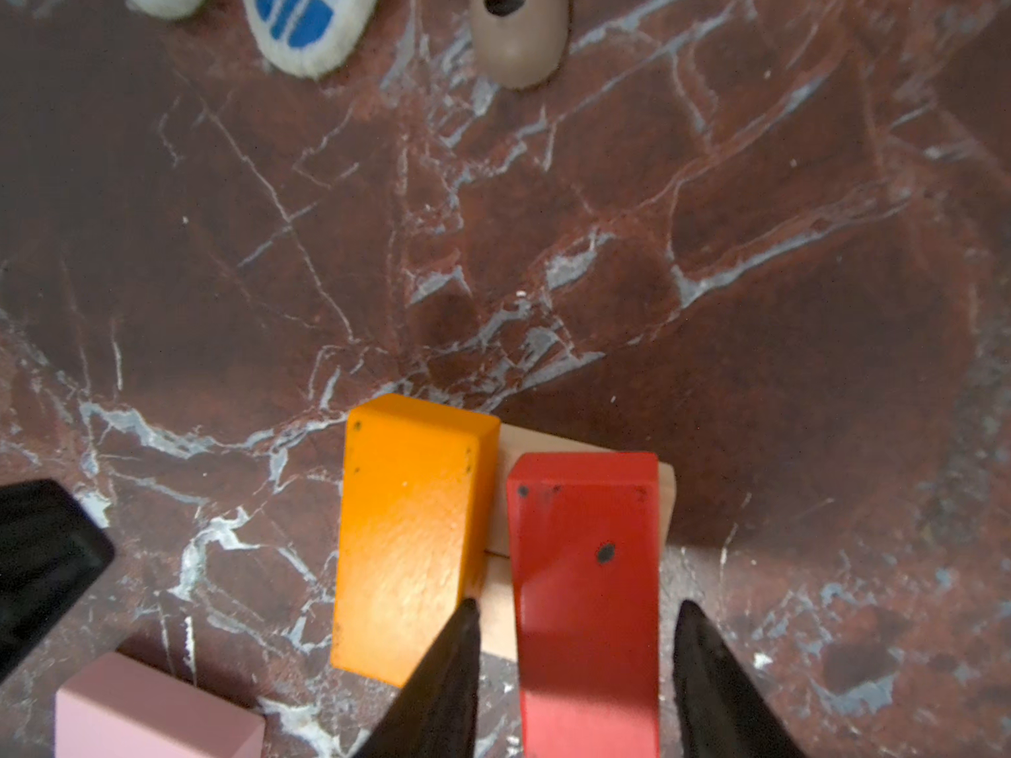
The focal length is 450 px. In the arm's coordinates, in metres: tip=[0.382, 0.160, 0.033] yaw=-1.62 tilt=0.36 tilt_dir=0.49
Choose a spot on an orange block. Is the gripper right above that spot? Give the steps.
Orange block: at (408, 535)
Where the gripper would land: (568, 620)
Offset right in the picture ≈ -0.032 m
Offset up in the picture ≈ 0.018 m
Picture right, in the arm's axes = (cos(yaw), sin(yaw)) = (cos(-1.62), sin(-1.62)) = (-0.049, -0.999)
Picture up, in the arm's axes = (-sin(yaw), cos(yaw)) = (0.999, -0.049)
Move = offset right × picture right + offset up × picture up = -0.032 × (-0.049, -0.999) + 0.018 × (0.999, -0.049) = (0.020, 0.031) m
New position = tip + move = (0.382, 0.160) + (0.020, 0.031) = (0.402, 0.191) m
Distance to move = √(0.020² + 0.031²) = 0.037 m
Lined up (within 0.02 m)? 0.037 ≥ 0.02, so no
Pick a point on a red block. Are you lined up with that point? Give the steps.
Red block: at (586, 583)
Where the gripper would land: (568, 620)
Offset right in the picture ≈ 0.004 m
Offset up in the picture ≈ 0.012 m
Picture right, in the arm's axes = (cos(yaw), sin(yaw)) = (cos(-1.62), sin(-1.62)) = (-0.049, -0.999)
Picture up, in the arm's axes = (-sin(yaw), cos(yaw)) = (0.999, -0.049)
Move = offset right × picture right + offset up × picture up = 0.004 × (-0.049, -0.999) + 0.012 × (0.999, -0.049) = (0.012, -0.005) m
New position = tip + move = (0.382, 0.160) + (0.012, -0.005) = (0.394, 0.155) m
Distance to move = √(0.012² + (-0.005)²) = 0.013 m
Lined up (within 0.02 m)? 0.013 < 0.02, so yes
